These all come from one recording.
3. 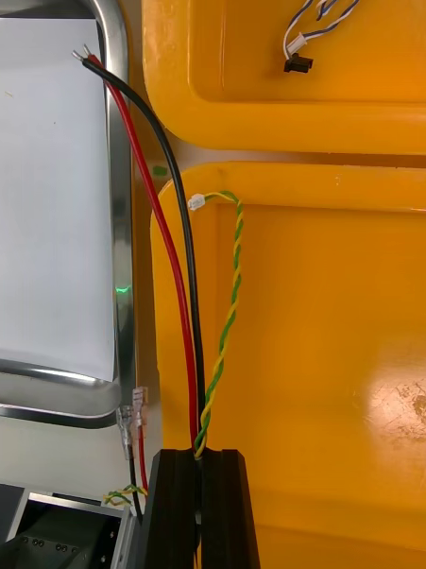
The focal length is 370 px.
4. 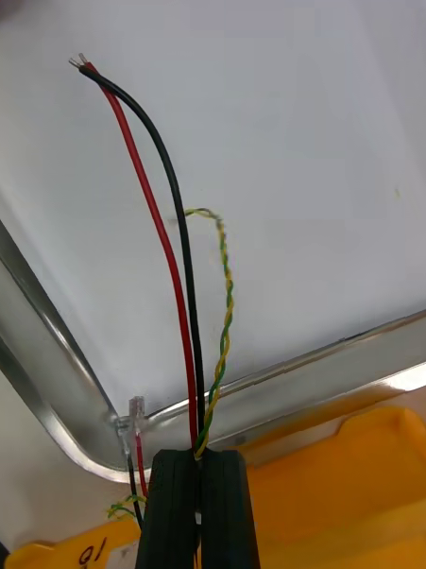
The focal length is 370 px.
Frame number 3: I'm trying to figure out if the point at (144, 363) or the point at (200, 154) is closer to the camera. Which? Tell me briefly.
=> The point at (200, 154).
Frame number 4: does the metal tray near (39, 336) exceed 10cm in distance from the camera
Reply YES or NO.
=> YES
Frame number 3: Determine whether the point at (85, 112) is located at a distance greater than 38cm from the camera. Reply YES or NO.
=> NO
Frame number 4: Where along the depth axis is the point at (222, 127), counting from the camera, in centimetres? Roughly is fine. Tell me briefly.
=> It's 16cm away.
